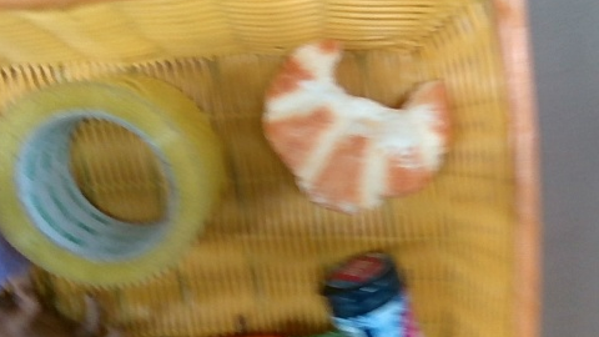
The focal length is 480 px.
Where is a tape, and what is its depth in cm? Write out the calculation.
Position in the image: (41, 212)
Endpoints: (88, 82), (119, 285)
Apparent size = sqrt((119 - 88)^2 + (285 - 82)^2) = 205 px
Physical size: about 11.0 cm
Distance = focal length * physical size / apparent size = 480 * 11.0 / 205 = 25.8 cm
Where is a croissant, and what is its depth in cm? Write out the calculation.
Position in the image: (355, 151)
Endpoints: (265, 99), (440, 165)
Apparent size = sqrt((440 - 265)^2 + (165 - 99)^2) = 187 px
Physical size: about 9.9 cm
Distance = focal length * physical size / apparent size = 480 * 9.9 / 187 = 25.4 cm
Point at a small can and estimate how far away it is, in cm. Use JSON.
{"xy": [366, 293], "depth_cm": 27.2}
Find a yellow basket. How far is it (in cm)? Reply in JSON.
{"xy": [416, 19], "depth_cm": 24.0}
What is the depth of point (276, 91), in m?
0.248
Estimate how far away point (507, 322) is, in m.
0.272
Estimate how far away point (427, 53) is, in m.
0.261
